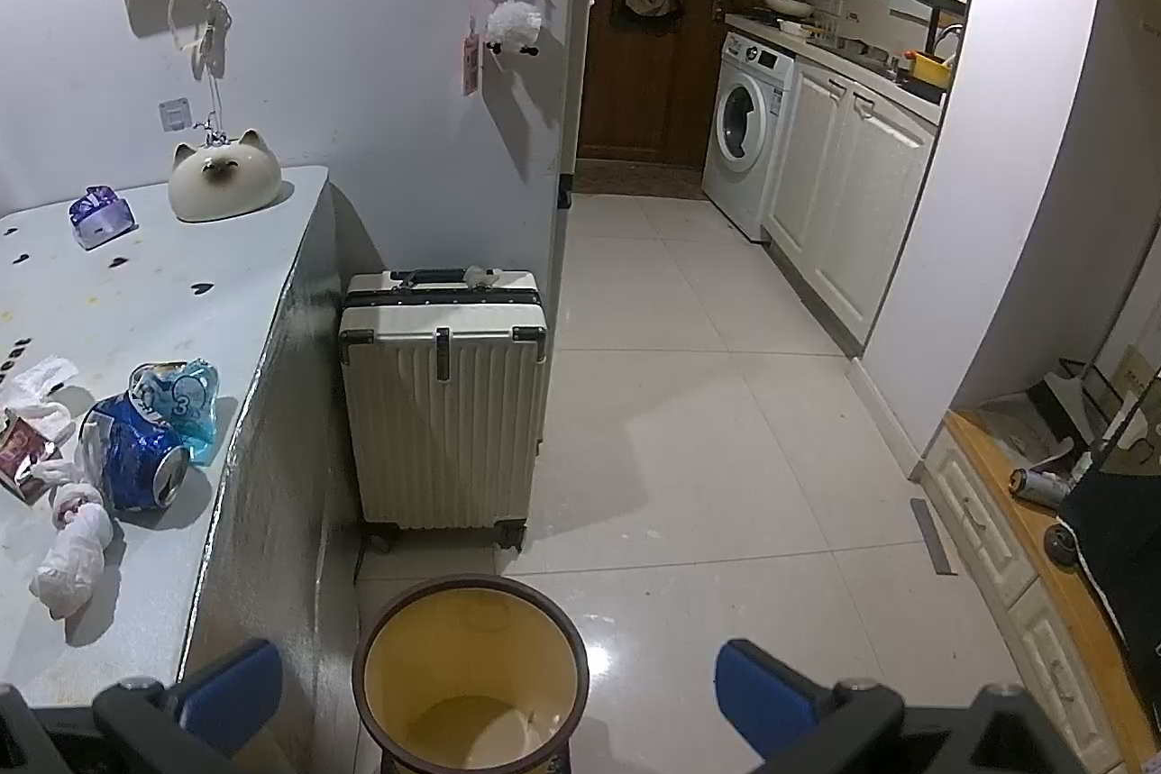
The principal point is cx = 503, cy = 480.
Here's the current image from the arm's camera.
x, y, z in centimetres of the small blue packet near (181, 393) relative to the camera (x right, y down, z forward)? (-27.9, -7.4, 52.9)
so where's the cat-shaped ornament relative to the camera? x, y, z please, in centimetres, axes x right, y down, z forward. (-40.9, -43.0, 83.8)
